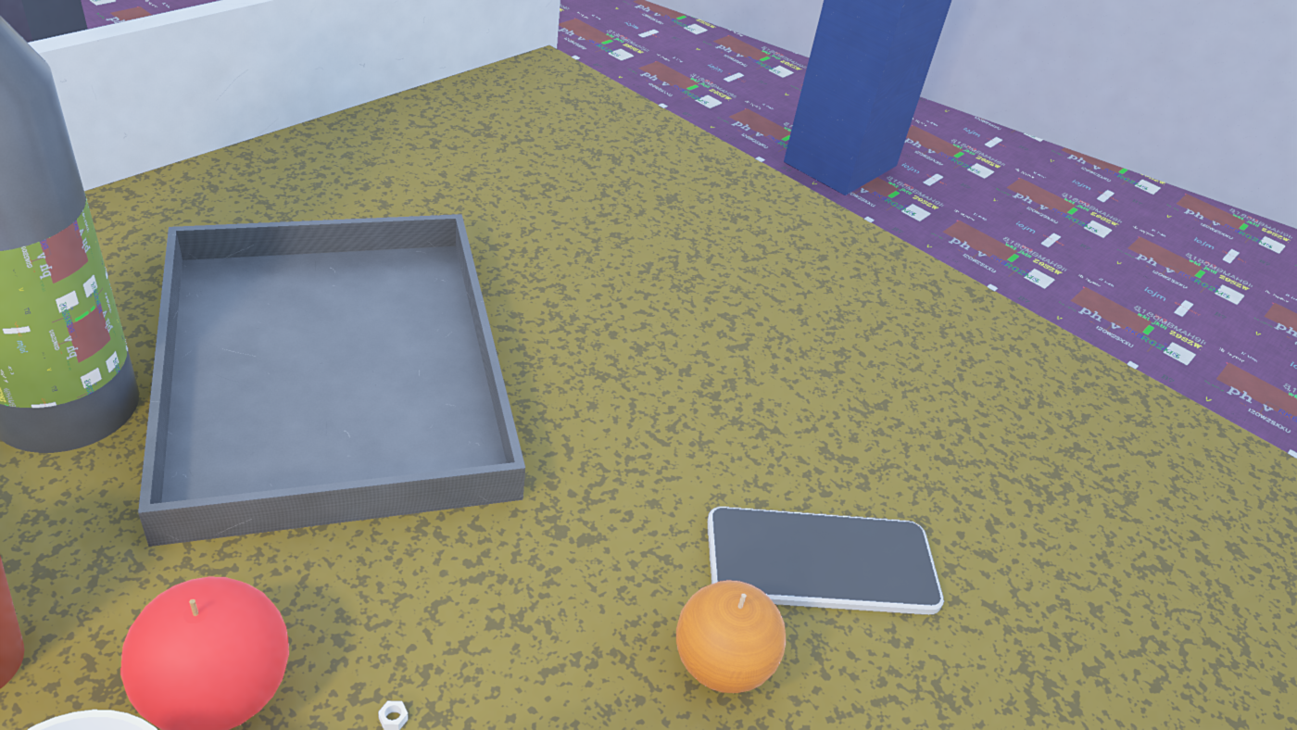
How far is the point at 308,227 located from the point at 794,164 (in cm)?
174.0

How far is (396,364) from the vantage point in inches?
29.11

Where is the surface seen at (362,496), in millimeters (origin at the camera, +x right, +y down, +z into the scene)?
(-175, 80, 620)

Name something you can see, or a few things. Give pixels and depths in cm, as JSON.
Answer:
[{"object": "tray", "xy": [322, 379], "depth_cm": 71.8}]

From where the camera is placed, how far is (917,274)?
921 mm

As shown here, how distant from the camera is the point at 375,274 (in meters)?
0.814

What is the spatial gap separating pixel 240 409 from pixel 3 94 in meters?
0.250

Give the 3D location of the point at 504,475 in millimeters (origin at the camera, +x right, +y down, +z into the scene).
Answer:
(-91, 70, 643)

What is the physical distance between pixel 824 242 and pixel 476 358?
36.2 centimetres

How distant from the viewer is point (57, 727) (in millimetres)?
422

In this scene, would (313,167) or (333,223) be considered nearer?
(333,223)

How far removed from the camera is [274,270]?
802 millimetres

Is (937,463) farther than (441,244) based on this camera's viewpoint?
No

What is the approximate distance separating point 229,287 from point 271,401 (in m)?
0.134

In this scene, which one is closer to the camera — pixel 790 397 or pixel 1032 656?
pixel 1032 656

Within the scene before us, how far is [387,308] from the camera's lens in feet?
2.573

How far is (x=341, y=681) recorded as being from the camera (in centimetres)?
55.2

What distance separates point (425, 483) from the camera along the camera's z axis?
2.060 ft
